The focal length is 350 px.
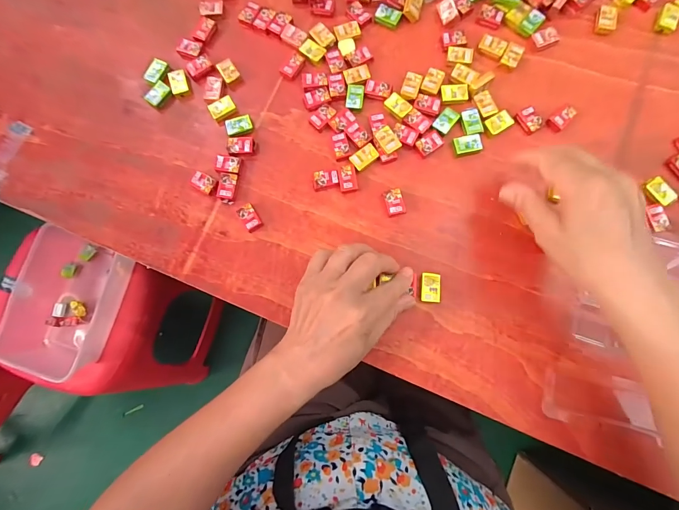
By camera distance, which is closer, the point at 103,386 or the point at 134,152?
the point at 134,152

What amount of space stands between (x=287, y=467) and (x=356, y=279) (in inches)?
7.74

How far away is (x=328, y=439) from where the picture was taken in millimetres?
351

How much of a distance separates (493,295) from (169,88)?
381mm

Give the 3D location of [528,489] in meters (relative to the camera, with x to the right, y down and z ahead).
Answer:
(0.411, 0.511, 0.755)

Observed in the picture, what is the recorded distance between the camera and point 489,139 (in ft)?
1.115

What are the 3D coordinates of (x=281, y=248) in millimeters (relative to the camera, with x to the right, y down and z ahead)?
(-56, -7, 334)

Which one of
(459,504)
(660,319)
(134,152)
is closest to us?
(660,319)

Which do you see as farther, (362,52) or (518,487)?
(518,487)

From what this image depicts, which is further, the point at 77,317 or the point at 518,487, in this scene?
the point at 518,487

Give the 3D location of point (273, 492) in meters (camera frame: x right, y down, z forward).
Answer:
(-0.061, 0.219, 0.319)

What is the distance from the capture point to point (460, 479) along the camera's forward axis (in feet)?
1.119

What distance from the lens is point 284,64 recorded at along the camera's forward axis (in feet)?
1.174

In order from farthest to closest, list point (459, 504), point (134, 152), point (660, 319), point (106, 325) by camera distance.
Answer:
point (106, 325), point (134, 152), point (459, 504), point (660, 319)

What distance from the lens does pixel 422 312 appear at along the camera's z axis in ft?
1.048

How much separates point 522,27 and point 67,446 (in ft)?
4.343

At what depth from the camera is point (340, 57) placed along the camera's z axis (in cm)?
35.5

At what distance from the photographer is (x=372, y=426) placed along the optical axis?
37.7cm

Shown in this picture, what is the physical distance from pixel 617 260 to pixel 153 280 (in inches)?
26.11

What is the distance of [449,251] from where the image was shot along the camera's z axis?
322mm

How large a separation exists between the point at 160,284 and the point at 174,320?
0.351 ft

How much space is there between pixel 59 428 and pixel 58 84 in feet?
3.073

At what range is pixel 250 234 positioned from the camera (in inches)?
13.26
